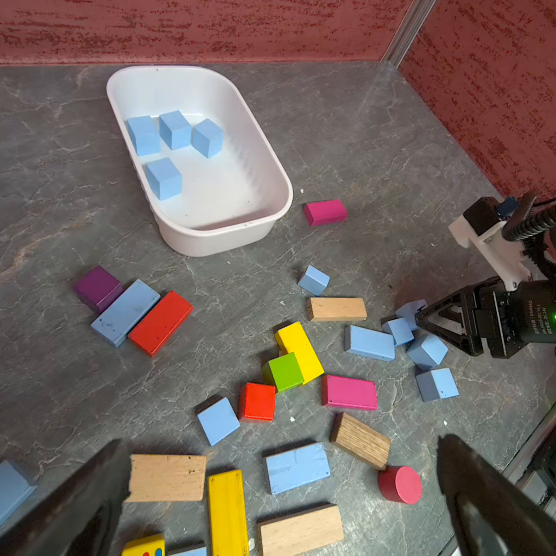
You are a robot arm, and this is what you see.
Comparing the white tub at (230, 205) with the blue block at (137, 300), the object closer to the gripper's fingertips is the blue block.
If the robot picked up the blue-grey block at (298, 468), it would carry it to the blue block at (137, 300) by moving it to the left in the frame.
